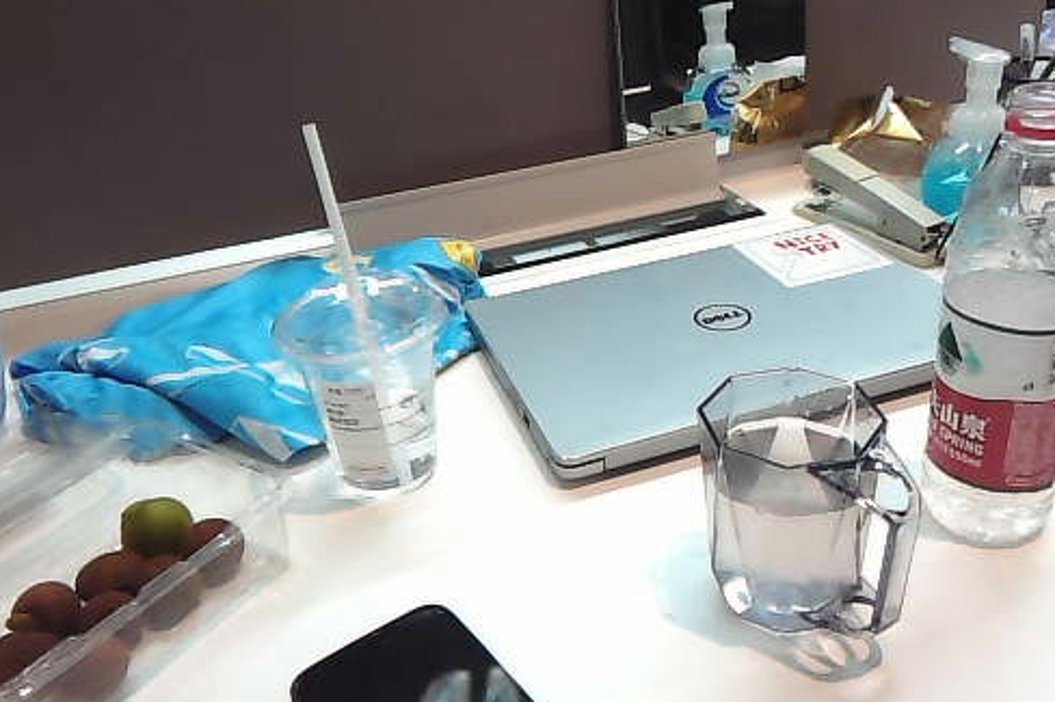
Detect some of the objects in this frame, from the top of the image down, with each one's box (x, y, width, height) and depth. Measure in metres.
1. soap pump bottle: [683, 0, 65, 138], 0.960 m
2. soap pump bottle: [921, 37, 89, 181], 0.798 m
3. gray stapler: [796, 143, 153, 123], 0.842 m
4. silver laptop: [469, 225, 471, 255], 0.637 m
5. plastic cup: [275, 270, 170, 229], 0.527 m
6. clear glass mug: [698, 369, 223, 266], 0.416 m
7. brown round fruit: [186, 518, 58, 67], 0.474 m
8. brown round fruit: [74, 551, 73, 49], 0.488 m
9. brown round fruit: [145, 570, 60, 61], 0.447 m
10. brown round fruit: [6, 581, 74, 54], 0.471 m
11. brown round fruit: [78, 590, 63, 56], 0.471 m

